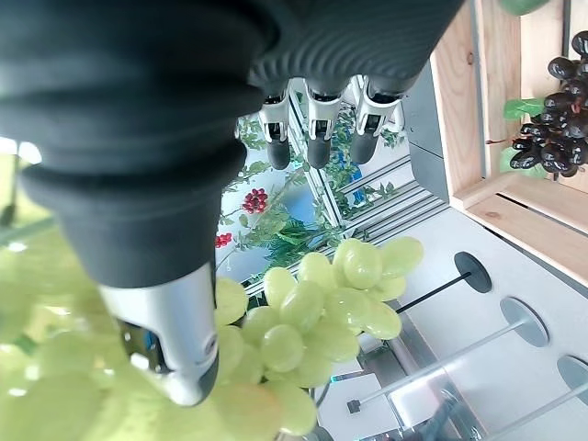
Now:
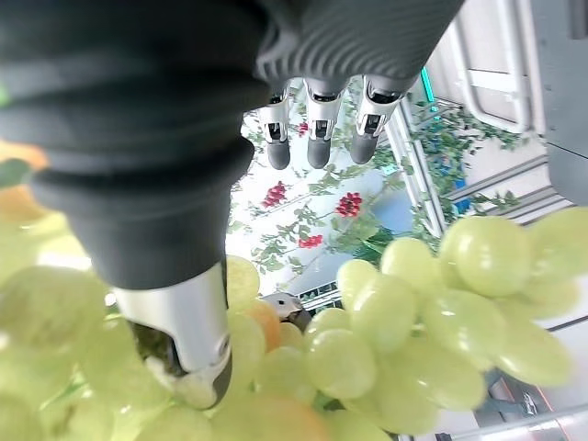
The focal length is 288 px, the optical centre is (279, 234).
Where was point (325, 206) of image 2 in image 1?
[232, 203]
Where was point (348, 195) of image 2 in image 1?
[253, 191]
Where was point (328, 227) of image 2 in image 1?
[237, 224]
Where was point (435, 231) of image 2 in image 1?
[332, 221]
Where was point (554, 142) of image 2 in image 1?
[415, 142]
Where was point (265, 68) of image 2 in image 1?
on the gripper
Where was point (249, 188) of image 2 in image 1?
hidden
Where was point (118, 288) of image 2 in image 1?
on the gripper
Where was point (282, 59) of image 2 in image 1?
on the gripper
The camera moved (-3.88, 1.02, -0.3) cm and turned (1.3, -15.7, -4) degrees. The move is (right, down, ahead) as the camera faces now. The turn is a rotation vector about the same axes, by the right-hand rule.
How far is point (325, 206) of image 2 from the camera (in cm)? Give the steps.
In image 1: (232, 203)
Lens distortion: small
Without the rotation = (232, 203) rotated by (-1.3, 15.7, 4) degrees = (313, 209)
Shift in x = 313 - 325 = -12 px
Pixels from centre = 313 - 279 = 34 px
Depth = (focal length * move right - pixels from centre * move ahead) / shift = (288 * (-3.88) - 34 * (-0.3)) / (-12) = (-1117.44 - (-10.2)) / (-12) = -1107.24 / (-12) = 92.3 cm
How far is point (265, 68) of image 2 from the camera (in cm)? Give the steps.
In image 1: it moves with the camera, so can't triangulate
Estimated depth ≈ 7.4 cm
